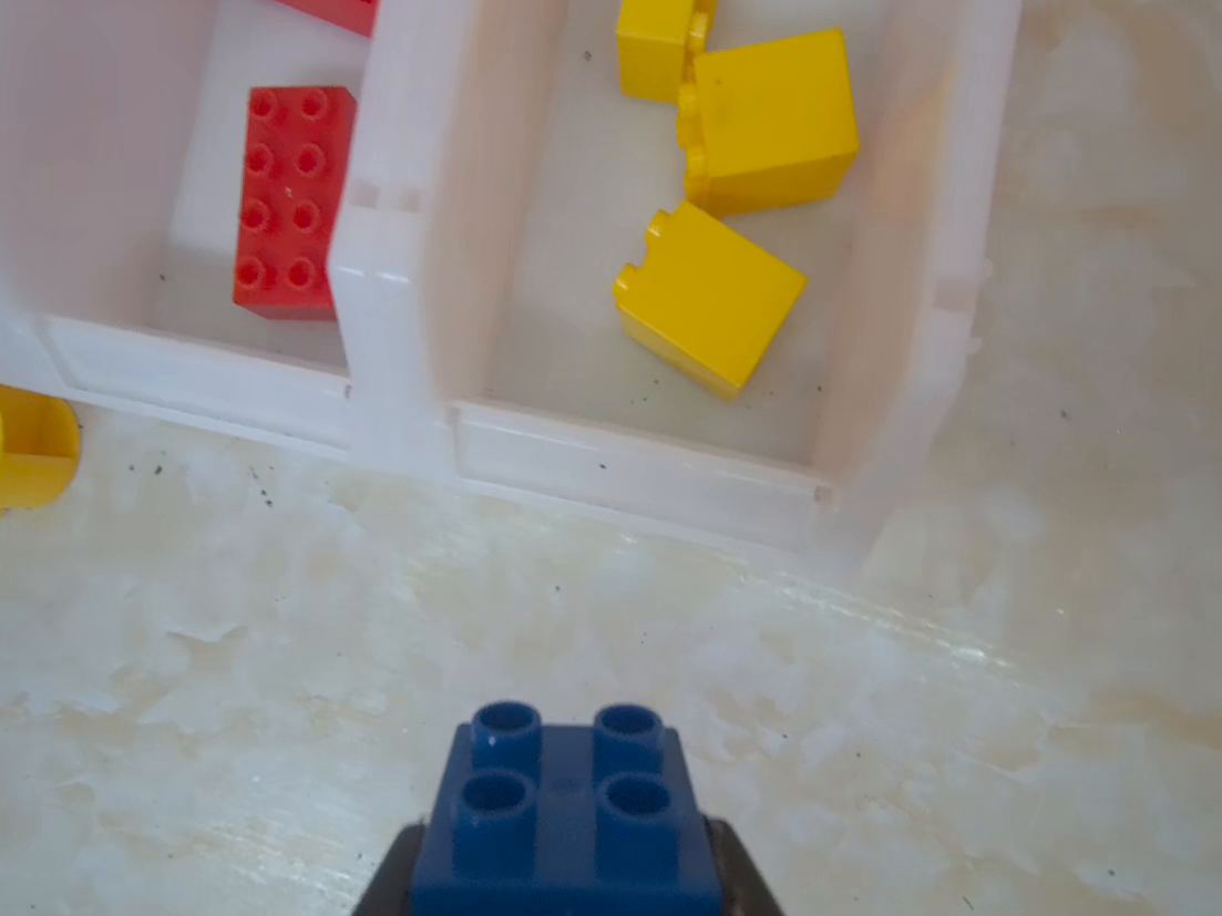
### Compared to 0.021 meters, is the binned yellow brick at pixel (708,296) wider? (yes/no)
yes

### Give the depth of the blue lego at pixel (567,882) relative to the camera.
roughly 7.5 centimeters

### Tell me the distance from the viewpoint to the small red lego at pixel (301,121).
roughly 22.5 centimeters

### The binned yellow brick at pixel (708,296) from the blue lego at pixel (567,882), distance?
roughly 14.5 centimeters

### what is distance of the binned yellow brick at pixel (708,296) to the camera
roughly 19.2 centimeters

